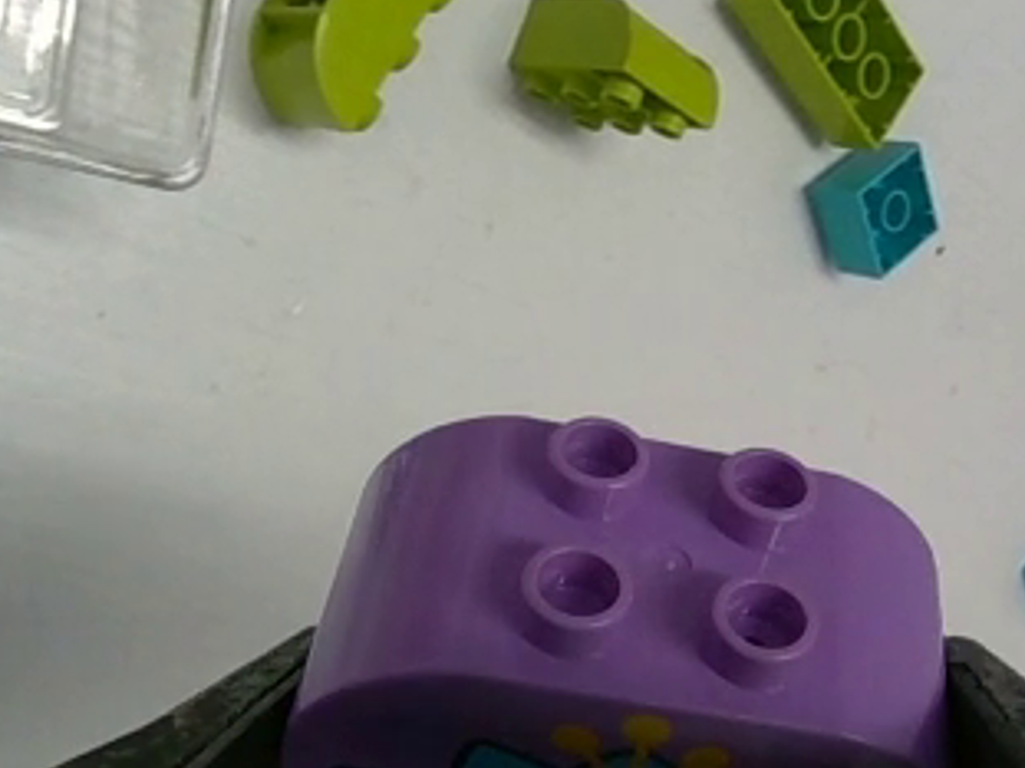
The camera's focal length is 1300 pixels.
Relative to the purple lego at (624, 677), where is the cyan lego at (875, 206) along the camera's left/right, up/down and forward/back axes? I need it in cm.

6.5 cm right, 11.0 cm up, 29.8 cm forward

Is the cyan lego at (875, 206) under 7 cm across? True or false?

true

